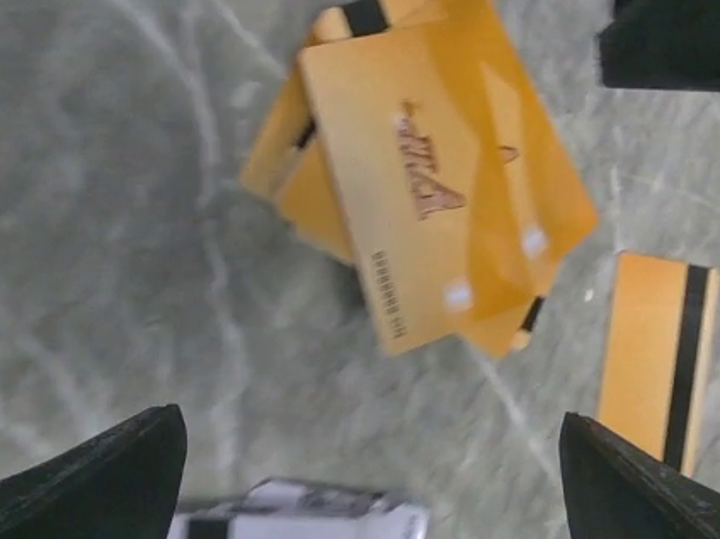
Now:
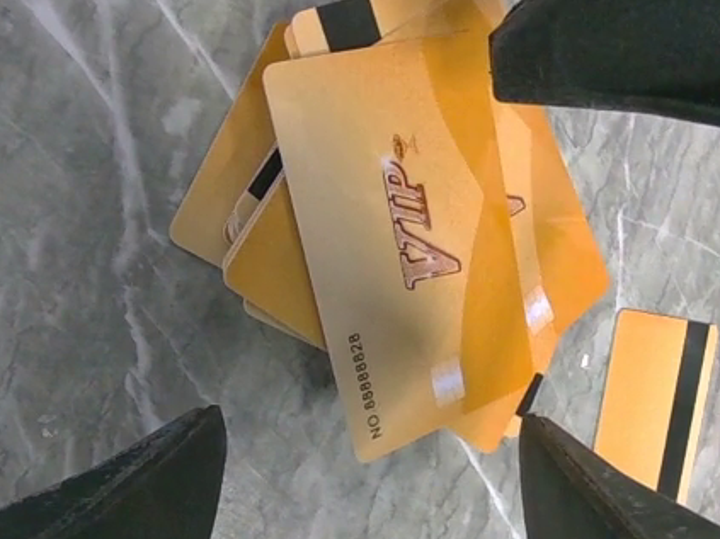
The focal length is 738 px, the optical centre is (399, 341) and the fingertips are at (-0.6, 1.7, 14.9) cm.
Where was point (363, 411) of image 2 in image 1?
[387, 314]
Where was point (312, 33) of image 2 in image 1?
[337, 24]
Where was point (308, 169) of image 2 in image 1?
[337, 125]
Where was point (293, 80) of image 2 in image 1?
[323, 60]
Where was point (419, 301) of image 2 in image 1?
[430, 229]
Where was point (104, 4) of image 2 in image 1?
[189, 15]
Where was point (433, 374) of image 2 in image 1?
[444, 288]
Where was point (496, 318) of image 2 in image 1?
[496, 245]
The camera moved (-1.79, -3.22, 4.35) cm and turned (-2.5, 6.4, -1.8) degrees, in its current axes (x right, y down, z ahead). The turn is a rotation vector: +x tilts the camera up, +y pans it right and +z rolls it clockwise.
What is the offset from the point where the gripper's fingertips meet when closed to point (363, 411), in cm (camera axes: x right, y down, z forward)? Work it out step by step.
Match in image 1: (387, 314)
Lens distortion: small
Without the rotation = (387, 314) rotated by (2.5, -6.4, 1.8) degrees = (305, 280)
Shift in y = 280 - 411 = -131 px
Pixels from centre = 280 - 341 = -61 px
Depth = (focal length · move down - pixels from centre · move ahead) / shift = (738 · (-3.22) - (-61) · 4.35) / (-131) = (-2376.36 - (-265.35)) / (-131) = -2111.01 / (-131) = 16.1 cm
Right of the camera = (x - centre x) · depth / focal length = (363 - 399) · 16.1 / 738 = -0.8 cm
Down from the camera = (y - centre y) · depth / focal length = (411 - 341) · 16.1 / 738 = 1.5 cm
From the fingertips = (right, down, depth) - fingertips = (-0.8, 1.5, 16.1) - (-0.6, 1.7, 14.9) = (-0.2, -0.2, 1.2) cm
Is that point where the fingertips would close? maybe
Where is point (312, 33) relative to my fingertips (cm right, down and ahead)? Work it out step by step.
Match in image 1: (337, 24)
Lens distortion: small
Without the rotation = (337, 24) rotated by (2.5, -6.4, 1.8) degrees = (262, -23)
Shift in y = -23 - 33 = -56 px
Pixels from centre = -23 - 341 = -364 px
Depth = (focal length · move down - pixels from centre · move ahead) / shift = (738 · (-3.22) - (-364) · 4.35) / (-56) = (-2376.36 - (-1583.4)) / (-56) = -792.96 / (-56) = 14.2 cm
Right of the camera = (x - centre x) · depth / focal length = (312 - 399) · 14.2 / 738 = -1.7 cm
Down from the camera = (y - centre y) · depth / focal length = (33 - 341) · 14.2 / 738 = -5.9 cm
From the fingertips = (right, down, depth) - fingertips = (-1.7, -5.9, 14.2) - (-0.6, 1.7, 14.9) = (-1.1, -7.6, -0.7) cm
Is that point where the fingertips would close? no
